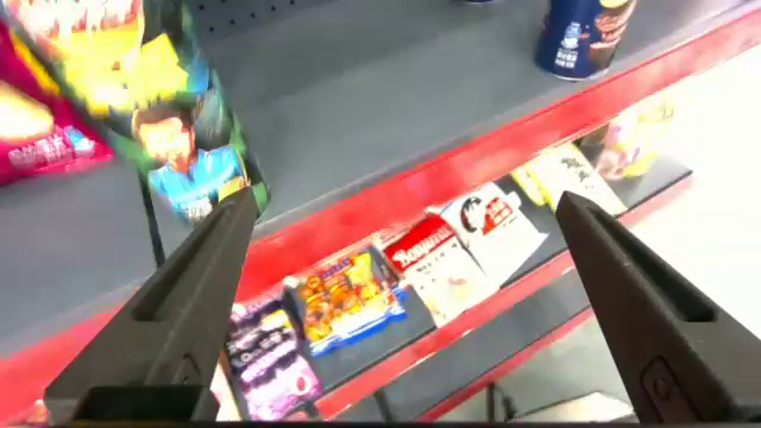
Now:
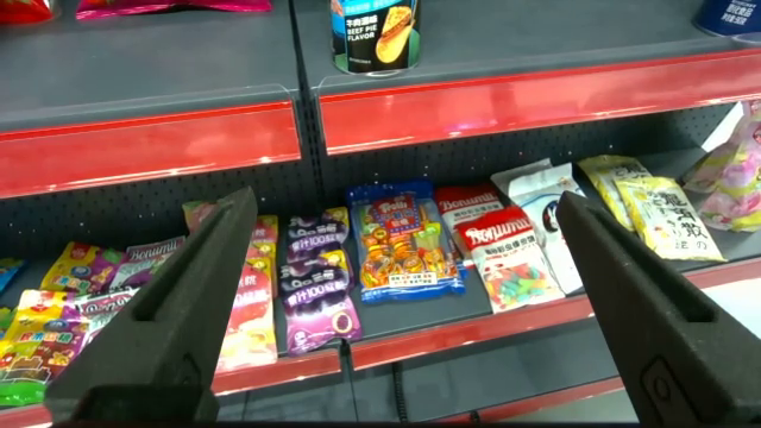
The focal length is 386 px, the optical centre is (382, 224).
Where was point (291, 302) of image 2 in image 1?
[246, 378]
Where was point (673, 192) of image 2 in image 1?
[572, 155]
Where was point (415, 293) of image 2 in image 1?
[360, 332]
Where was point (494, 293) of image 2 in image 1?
[433, 307]
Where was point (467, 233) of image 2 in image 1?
[396, 257]
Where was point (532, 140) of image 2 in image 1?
hidden
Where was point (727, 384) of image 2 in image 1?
on the gripper
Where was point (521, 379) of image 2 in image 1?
[487, 351]
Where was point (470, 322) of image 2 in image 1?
[418, 343]
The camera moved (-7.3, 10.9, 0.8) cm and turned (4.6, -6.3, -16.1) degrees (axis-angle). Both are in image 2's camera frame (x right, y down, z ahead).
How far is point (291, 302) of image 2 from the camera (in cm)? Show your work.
Same point in image 1: (246, 378)
Lens distortion: small
Without the rotation = (246, 378) rotated by (-4.6, 6.3, 16.1) degrees = (247, 370)
Parallax in y = 370 - 302 = 68 px
Pixels from centre = 370 - 224 = 146 px
Depth = (focal length * move down - pixels from centre * move ahead) / parallax = (386 * 10.9 - 146 * 0.8) / 68 = (4207.4 - 116.8) / 68 = 4090.6 / 68 = 60.2 cm
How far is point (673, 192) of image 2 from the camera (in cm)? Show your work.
Same point in image 1: (572, 155)
Lens distortion: small
Without the rotation = (572, 155) rotated by (-4.6, 6.3, 16.1) degrees = (635, 247)
Parallax in y = 247 - 192 = 55 px
Pixels from centre = 247 - 224 = 23 px
Depth = (focal length * move down - pixels from centre * move ahead) / parallax = (386 * 10.9 - 23 * 0.8) / 55 = (4207.4 - 18.4) / 55 = 4189 / 55 = 76.2 cm
